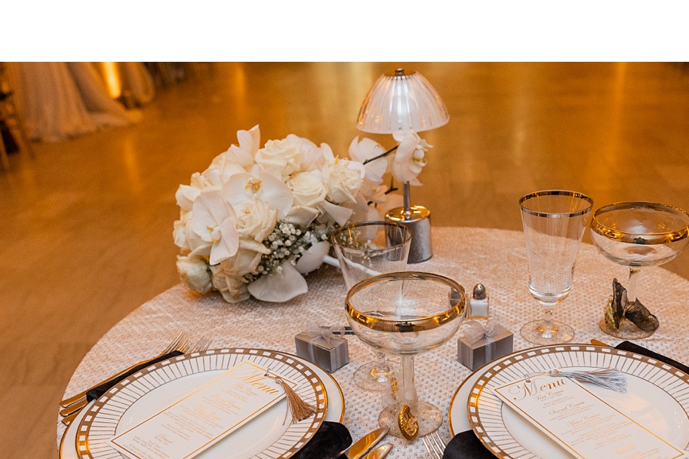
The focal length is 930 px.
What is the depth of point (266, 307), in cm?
133.4
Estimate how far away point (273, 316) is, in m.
1.313
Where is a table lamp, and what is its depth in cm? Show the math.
Location: (399, 117)
Edges: (397, 68), (419, 261)
Apparent size = √((419 − 397)² + (261 − 68)²) = 194 px
Physical size ≈ 29.2 cm
Distance from the camera = focal length × physical size / apparent size = 930 × 29.2 / 194 = 140.0 cm
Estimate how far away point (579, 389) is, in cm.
104.3
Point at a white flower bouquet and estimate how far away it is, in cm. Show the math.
Location: (273, 213)
Edges: (176, 265), (419, 148)
Apparent size = √((419 − 176)² + (265 − 148)²) = 270 px
Physical size ≈ 37.4 cm
Distance from the camera = focal length × physical size / apparent size = 930 × 37.4 / 270 = 128.8 cm
